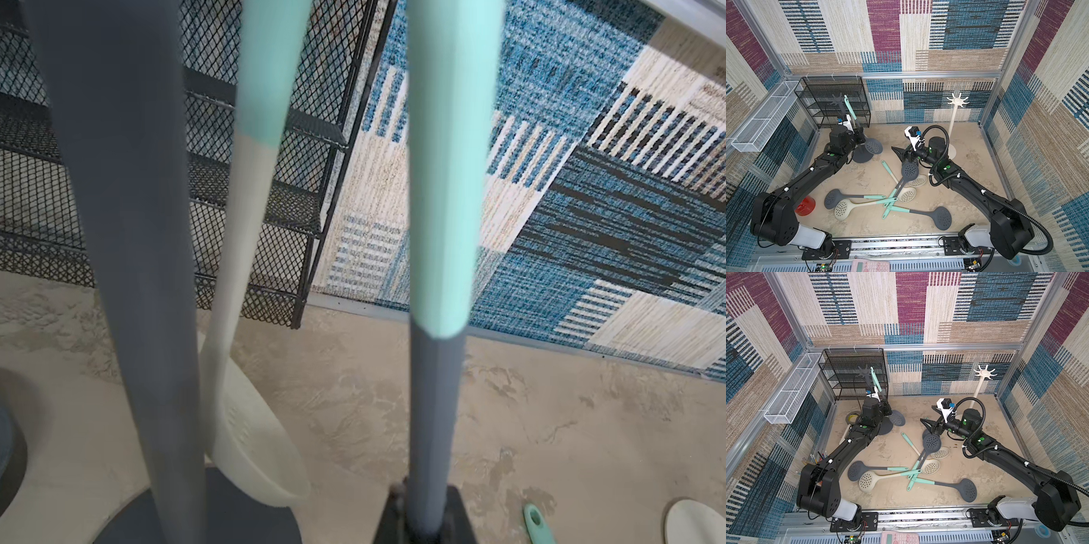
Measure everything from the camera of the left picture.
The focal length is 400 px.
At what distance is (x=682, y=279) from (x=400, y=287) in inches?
15.28

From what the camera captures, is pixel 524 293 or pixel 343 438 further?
pixel 524 293

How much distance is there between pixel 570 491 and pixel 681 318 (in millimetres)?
330

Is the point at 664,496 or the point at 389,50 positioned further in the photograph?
the point at 664,496

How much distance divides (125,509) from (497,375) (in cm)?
36.9

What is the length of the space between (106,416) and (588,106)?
47.8 cm

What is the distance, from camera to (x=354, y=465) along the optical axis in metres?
0.360

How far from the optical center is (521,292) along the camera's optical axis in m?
0.509

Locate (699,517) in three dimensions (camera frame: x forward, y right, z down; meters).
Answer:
(0.407, 0.392, 0.269)

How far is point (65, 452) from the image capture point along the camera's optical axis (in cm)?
32.2

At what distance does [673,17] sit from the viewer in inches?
10.38

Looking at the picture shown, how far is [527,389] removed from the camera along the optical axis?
47.0cm

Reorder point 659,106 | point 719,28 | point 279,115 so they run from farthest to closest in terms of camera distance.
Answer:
point 659,106 → point 719,28 → point 279,115

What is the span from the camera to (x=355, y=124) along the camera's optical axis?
1.083ft

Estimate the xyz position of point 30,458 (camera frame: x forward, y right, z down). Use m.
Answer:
(0.315, -0.225, 0.121)

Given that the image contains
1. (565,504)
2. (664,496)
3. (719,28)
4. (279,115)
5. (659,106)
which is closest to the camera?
(279,115)

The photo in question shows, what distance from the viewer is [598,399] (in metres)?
0.493

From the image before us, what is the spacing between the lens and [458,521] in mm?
77

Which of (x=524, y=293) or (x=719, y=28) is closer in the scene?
(x=719, y=28)

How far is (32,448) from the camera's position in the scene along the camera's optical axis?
1.047 feet

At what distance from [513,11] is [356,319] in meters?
0.322

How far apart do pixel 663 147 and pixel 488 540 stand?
399 mm

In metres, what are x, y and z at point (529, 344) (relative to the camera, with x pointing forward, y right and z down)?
(0.529, 0.233, 0.095)
